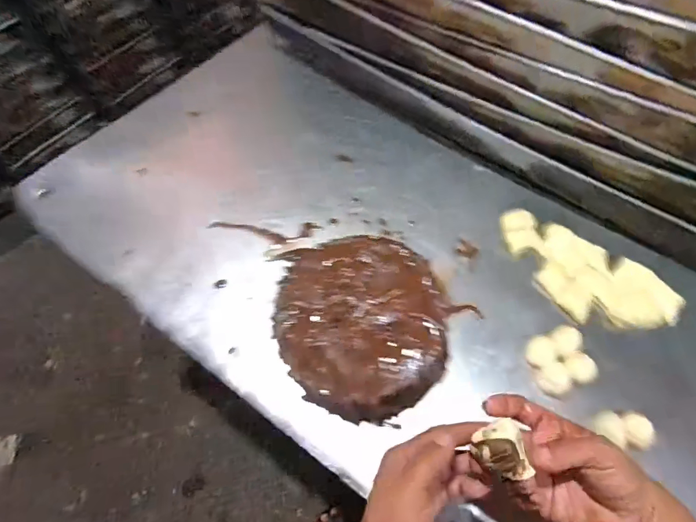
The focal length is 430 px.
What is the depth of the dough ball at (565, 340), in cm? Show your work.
Edge pixels: (554, 348), (582, 335)
Real span ~ 3.7 cm
Span in pixels = sqrt((582 - 554)**2 + (348 - 335)**2) = 31 px
Depth = focal length * real span / span in pixels = 430 * 3.7 / 31 = 51.3 cm
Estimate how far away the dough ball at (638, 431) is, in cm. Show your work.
Edge pixels: (638, 413), (638, 449)
Real span ~ 3.9 cm
Span in pixels = 449 - 413 = 36 px
Depth = focal length * real span / span in pixels = 430 * 3.9 / 36 = 46.6 cm
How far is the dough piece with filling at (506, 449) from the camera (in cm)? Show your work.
Edge pixels: (473, 433), (533, 476)
Real span ~ 5.5 cm
Span in pixels = sqrt((533 - 473)**2 + (476 - 433)**2) = 74 px
Depth = focal length * real span / span in pixels = 430 * 5.5 / 74 = 32.0 cm
